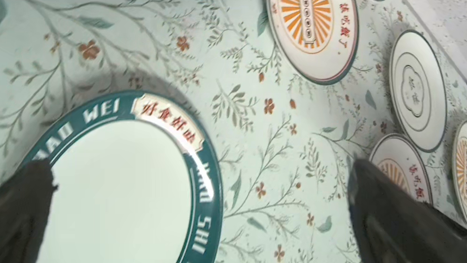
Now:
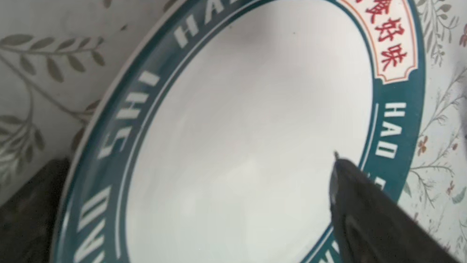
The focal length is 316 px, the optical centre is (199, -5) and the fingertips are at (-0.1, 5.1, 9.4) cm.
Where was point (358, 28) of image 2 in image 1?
[158, 128]
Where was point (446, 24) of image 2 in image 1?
[246, 104]
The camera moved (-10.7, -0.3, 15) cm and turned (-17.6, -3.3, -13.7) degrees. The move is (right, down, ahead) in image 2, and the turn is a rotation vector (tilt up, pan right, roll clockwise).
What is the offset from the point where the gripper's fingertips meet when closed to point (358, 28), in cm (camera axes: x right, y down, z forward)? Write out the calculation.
Same point in image 1: (158, 128)
Lens distortion: small
With the camera's turn undone = (158, 128) rotated by (17.6, 3.3, 13.7) degrees = (162, 14)
Shift in x = 162 - 358 = -196 px
Pixels from centre = 162 - 199 = -37 px
Depth = (focal length * move right - pixels from centre * move ahead) / shift = (316 * (-10.7) - (-37) * 15) / (-196) = (-3381.2 - (-555)) / (-196) = -2826.2 / (-196) = 14.4 cm
Right of the camera = (x - centre x) * depth / focal length = (358 - 199) * 14.4 / 316 = 7.2 cm
Down from the camera = (y - centre y) * depth / focal length = (28 - (-5)) * 14.4 / 316 = 1.5 cm
From the fingertips = (right, down, depth) - fingertips = (7.2, 1.5, 14.4) - (-0.1, 5.1, 9.4) = (7.3, -3.6, 5.0) cm
Between the fingers? no
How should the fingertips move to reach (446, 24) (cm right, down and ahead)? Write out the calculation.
Same point in image 1: (246, 104)
Lens distortion: small
With the camera's turn undone = (246, 104) rotated by (17.6, 3.3, 13.7) degrees = (247, 14)
Shift in x = 247 - 446 = -199 px
Pixels from centre = 247 - 199 = 48 px
Depth = (focal length * move right - pixels from centre * move ahead) / shift = (316 * (-10.7) - 48 * 15) / (-199) = (-3381.2 - 720) / (-199) = -4101.2 / (-199) = 20.6 cm
Right of the camera ~ 16.3 cm
Down from the camera ~ 1.8 cm
From the fingertips = (right, down, depth) - fingertips = (16.3, 1.8, 20.6) - (-0.1, 5.1, 9.4) = (16.4, -3.3, 11.2) cm
Between the fingers? no
